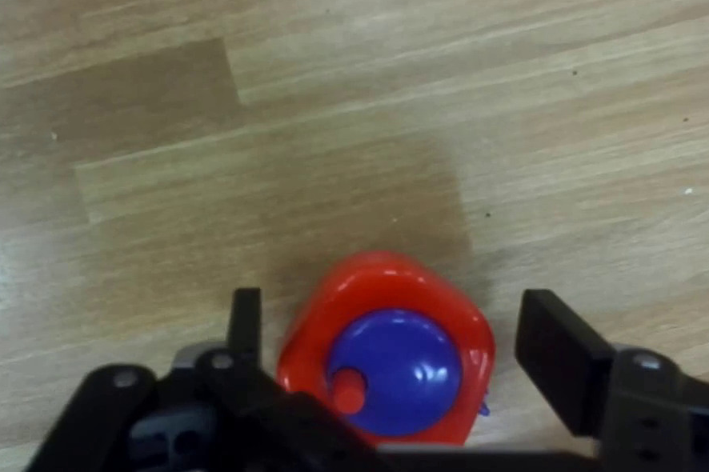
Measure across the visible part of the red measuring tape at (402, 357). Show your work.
Actual size ≈ 5.5 cm
Edge pixels: (309, 298), (481, 408)
Size in pixels = √((481 − 309)² + (408 − 298)²) = 204 px
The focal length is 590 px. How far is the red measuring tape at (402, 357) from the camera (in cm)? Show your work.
Distance from the camera = focal length × actual size / size in pixels = 590 × 5.5 / 204 = 15.9 cm
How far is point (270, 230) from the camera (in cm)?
17.8
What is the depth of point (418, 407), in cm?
15.2
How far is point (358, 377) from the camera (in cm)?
15.1
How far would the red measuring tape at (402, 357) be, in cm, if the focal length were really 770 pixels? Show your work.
Distance from the camera = focal length × actual size / size in pixels = 770 × 5.5 / 204 = 20.8 cm
